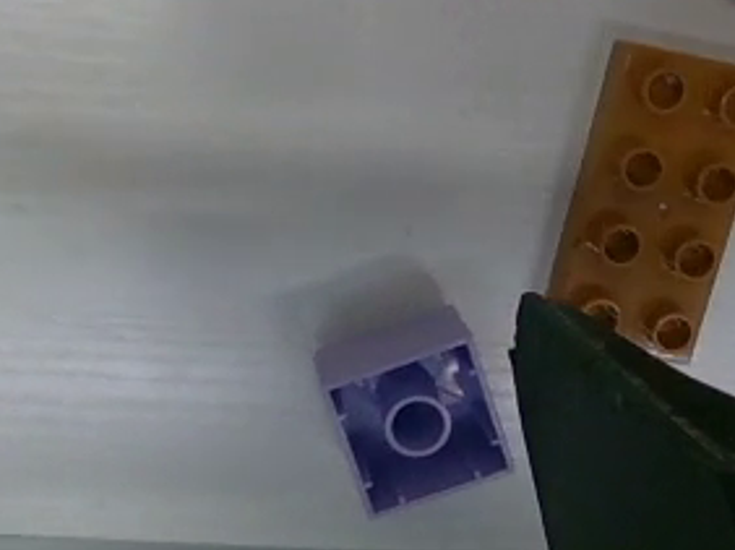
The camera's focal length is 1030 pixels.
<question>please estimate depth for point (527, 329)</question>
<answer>14.5 cm.</answer>
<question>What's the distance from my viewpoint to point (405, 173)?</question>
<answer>21.6 cm.</answer>
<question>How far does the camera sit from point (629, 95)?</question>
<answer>20.9 cm.</answer>
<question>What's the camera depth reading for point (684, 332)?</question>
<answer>22.4 cm.</answer>
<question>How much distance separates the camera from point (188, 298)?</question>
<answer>21.8 cm.</answer>
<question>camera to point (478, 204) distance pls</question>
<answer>21.9 cm.</answer>
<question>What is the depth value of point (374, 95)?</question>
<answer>21.0 cm.</answer>
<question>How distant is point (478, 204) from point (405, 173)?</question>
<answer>1.7 cm.</answer>
